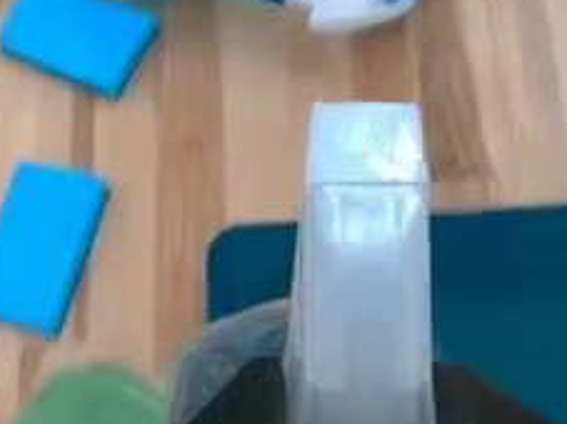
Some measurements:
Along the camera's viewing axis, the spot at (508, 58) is 54 cm out.
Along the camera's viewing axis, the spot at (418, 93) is 54 cm out.
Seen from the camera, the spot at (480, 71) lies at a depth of 54 cm.
